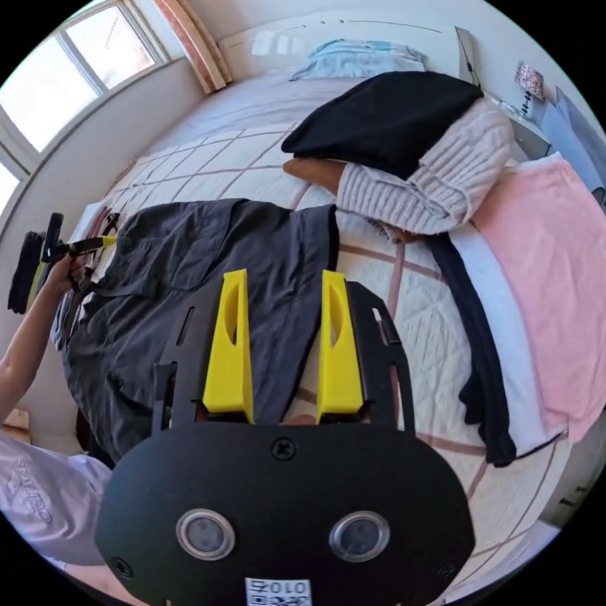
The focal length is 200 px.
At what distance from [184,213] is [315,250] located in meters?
0.294

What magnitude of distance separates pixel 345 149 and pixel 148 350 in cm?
40.7

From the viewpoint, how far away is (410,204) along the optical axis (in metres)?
0.192

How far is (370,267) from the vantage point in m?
0.254

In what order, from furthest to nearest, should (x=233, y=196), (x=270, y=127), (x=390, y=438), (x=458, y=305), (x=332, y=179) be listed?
(x=270, y=127) > (x=233, y=196) > (x=332, y=179) > (x=458, y=305) > (x=390, y=438)

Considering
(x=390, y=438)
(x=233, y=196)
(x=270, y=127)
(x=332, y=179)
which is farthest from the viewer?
(x=270, y=127)

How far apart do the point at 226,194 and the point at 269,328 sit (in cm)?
32.1

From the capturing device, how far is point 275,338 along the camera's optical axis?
0.239 meters

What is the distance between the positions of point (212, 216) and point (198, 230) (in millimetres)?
36

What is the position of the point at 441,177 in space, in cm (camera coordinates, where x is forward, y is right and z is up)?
(14.5, 13.8, 12.1)

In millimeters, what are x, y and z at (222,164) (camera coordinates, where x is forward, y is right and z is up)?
(435, -211, 375)

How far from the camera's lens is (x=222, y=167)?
426 millimetres

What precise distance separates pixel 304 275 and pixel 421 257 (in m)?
0.164

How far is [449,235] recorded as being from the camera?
0.634 feet

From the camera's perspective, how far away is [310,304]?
0.244 metres

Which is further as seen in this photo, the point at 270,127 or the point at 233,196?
the point at 270,127

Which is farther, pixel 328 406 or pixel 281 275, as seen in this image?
pixel 281 275

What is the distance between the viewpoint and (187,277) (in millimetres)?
292

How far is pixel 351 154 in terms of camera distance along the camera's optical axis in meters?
0.210

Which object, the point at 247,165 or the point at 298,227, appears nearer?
the point at 298,227

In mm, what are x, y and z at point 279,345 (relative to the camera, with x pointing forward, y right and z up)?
(235, -28, -50)

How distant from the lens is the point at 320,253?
260 millimetres

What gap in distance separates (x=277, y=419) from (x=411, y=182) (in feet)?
0.971
